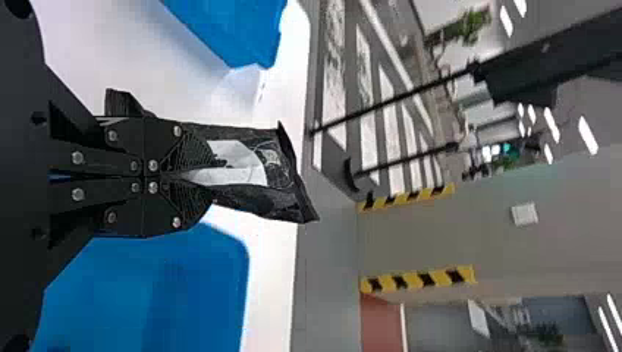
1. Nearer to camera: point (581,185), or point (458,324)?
point (581,185)
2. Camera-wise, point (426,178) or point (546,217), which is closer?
point (546,217)
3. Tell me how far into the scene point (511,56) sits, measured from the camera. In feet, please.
5.6
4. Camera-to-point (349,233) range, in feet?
8.1
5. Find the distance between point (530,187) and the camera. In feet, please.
6.7
